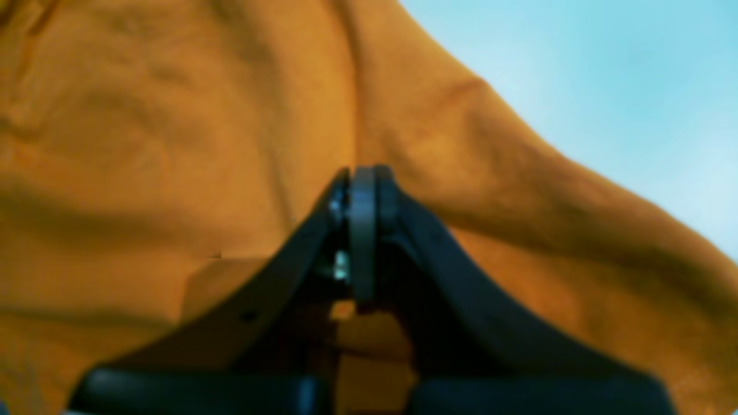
The camera depth at point x=9, y=34 is 16.6cm.
The z-distance from the camera to point x=366, y=176 is 10.1cm.
Between the t-shirt at pixel x=173, y=143 and point x=697, y=60, the one closer to the camera is point x=697, y=60.
Looking at point x=84, y=28 and point x=686, y=124, the one further back is point x=84, y=28.
